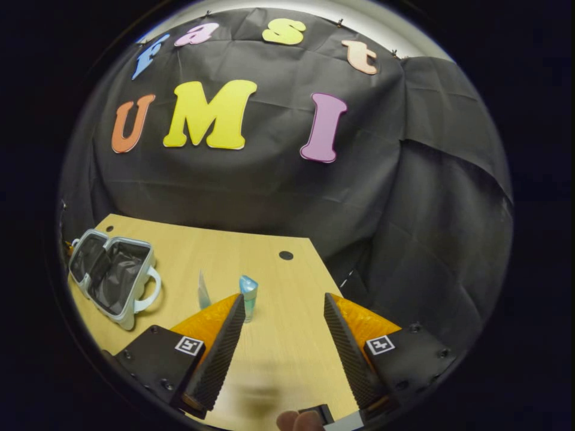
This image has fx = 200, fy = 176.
> What is the depth value of the surface at x=160, y=120 in centimeters? No need to be exact.
55
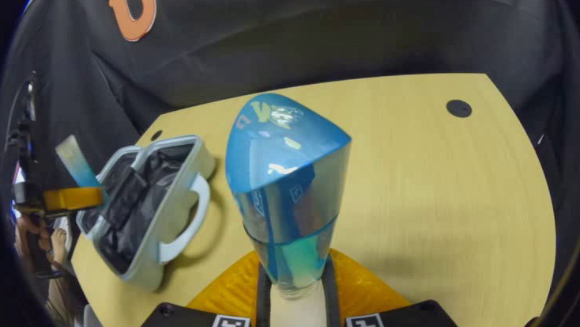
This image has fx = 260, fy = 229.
> What is the depth value of the surface at x=322, y=54 in centimeters? No need to be exact.
55
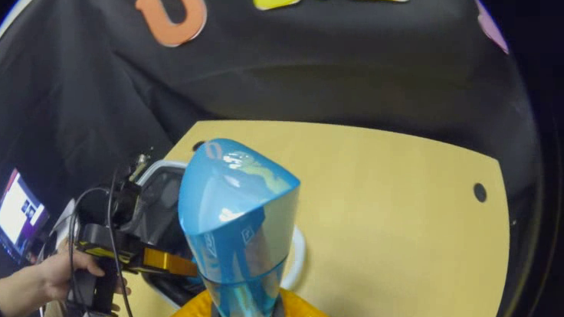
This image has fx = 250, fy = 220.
> What is the depth value of the surface at x=388, y=217 in centimeters? No need to be exact.
41
